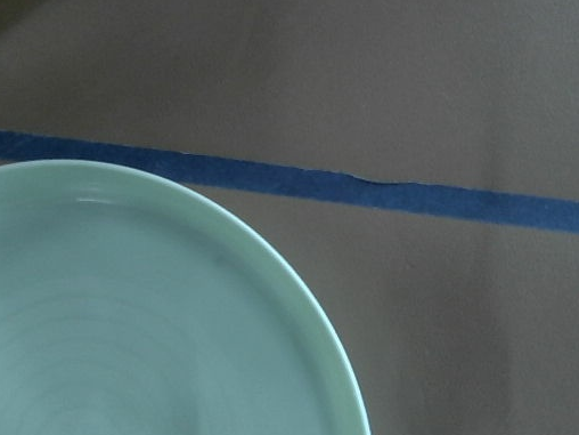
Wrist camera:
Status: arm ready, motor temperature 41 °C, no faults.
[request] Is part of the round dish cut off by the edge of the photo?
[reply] Yes, it is.
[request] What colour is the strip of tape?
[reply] Blue
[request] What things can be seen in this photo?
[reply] A pale green plate, a strip of blue tape and a grey-brown surface
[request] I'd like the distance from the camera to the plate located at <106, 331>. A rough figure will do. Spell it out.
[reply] one hundred seventy-three millimetres
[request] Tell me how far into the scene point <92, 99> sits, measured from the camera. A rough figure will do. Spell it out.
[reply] one hundred eighty-two millimetres
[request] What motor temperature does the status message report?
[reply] 41 °C
